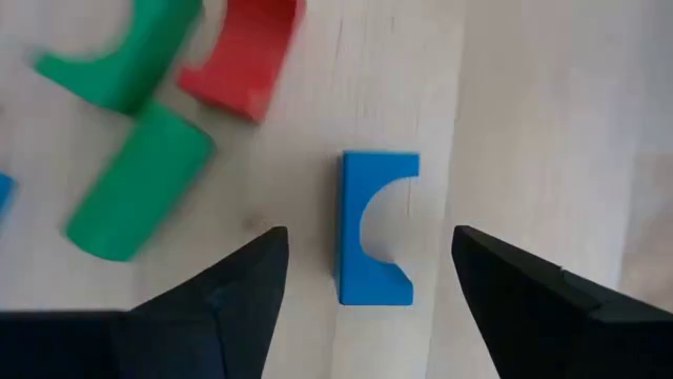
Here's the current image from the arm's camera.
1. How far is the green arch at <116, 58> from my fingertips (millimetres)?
roughly 111 millimetres
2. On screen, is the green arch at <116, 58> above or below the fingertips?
above
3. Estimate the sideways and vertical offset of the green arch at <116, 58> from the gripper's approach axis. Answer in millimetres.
left by 89 millimetres / up by 56 millimetres
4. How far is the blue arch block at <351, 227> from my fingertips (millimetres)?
roughly 21 millimetres
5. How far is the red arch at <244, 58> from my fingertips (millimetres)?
roughly 88 millimetres
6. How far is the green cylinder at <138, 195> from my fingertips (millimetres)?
roughly 87 millimetres
